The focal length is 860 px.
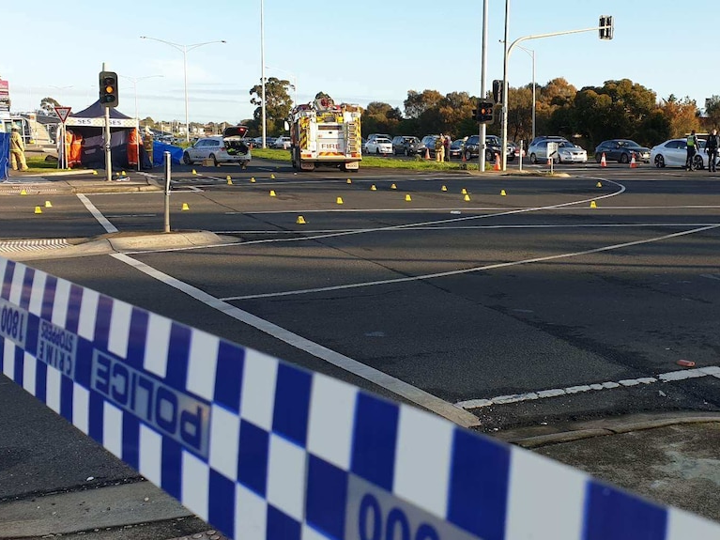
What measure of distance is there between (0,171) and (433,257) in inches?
884

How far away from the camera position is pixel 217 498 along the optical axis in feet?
8.82

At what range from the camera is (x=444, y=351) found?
7525 millimetres

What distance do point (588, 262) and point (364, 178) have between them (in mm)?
21128

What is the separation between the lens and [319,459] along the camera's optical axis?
2.23 meters

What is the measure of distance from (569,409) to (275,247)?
28.5 ft

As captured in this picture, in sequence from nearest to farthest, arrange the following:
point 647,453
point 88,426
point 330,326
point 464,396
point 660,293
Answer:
point 88,426, point 647,453, point 464,396, point 330,326, point 660,293

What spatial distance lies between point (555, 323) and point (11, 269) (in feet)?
18.6

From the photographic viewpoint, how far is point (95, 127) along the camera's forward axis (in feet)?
132

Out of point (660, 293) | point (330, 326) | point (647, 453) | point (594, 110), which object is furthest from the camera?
point (594, 110)

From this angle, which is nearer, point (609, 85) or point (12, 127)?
point (12, 127)

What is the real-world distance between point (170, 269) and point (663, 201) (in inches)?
593

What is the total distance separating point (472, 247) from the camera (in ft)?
46.4

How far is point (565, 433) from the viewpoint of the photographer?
543 cm

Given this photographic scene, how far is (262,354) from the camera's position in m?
2.48

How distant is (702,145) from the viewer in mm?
40558

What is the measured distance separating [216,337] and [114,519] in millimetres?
2001

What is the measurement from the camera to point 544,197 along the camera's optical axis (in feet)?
79.0

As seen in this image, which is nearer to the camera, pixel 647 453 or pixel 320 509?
pixel 320 509

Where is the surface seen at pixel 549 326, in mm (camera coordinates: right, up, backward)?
(1879, -558, -8572)

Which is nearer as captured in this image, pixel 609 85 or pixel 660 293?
pixel 660 293

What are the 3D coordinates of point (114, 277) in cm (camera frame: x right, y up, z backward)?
(-319, -10, -1111)

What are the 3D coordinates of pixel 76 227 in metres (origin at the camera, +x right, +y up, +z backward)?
(-5.60, 0.83, -16.92)
